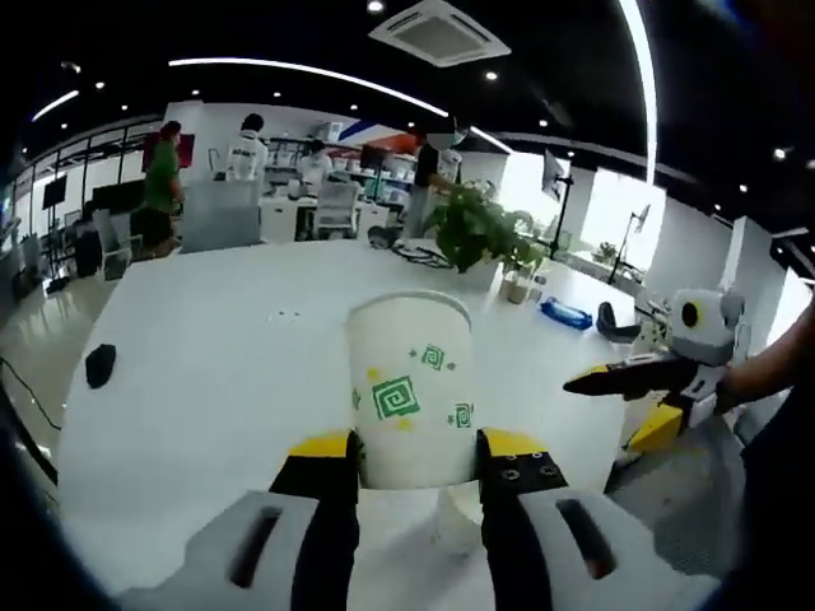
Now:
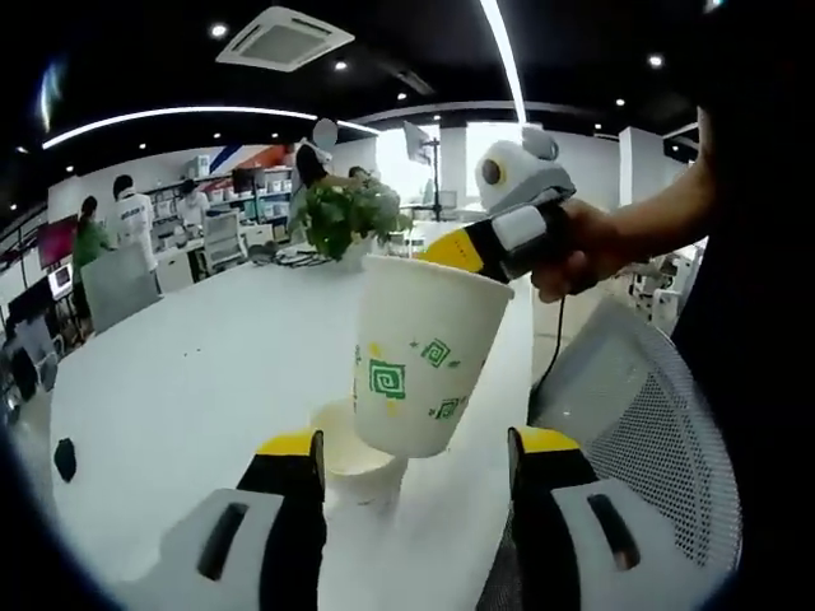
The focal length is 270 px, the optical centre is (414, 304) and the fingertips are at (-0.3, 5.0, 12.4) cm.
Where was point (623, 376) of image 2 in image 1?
[696, 477]
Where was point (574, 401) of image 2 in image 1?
[647, 490]
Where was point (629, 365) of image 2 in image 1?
[704, 471]
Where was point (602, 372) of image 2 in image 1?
[680, 471]
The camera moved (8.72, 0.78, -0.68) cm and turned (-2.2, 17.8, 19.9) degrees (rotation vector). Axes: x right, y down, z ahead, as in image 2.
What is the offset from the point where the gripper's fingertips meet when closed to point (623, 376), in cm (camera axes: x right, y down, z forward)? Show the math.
Match in image 1: (696, 477)
Lens distortion: too large to triangulate
Depth ≈ 22.0 cm
Right of the camera ≈ 22.8 cm
Down from the camera ≈ 7.8 cm
Offset = (right, down, depth) − fingertips = (22.8, 7.8, 22.0) − (-0.3, 5.0, 12.4) = (23.1, 2.8, 9.6) cm
Would the fingertips close on that exact spot? no
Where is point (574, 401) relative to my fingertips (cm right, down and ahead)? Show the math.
Match in image 1: (647, 490)
Lens distortion: too large to triangulate
Depth ≈ 28.1 cm
Right of the camera ≈ 20.4 cm
Down from the camera ≈ 12.2 cm
Offset = (right, down, depth) − fingertips = (20.4, 12.2, 28.1) − (-0.3, 5.0, 12.4) = (20.7, 7.2, 15.7) cm
Would the fingertips close on that exact spot? no
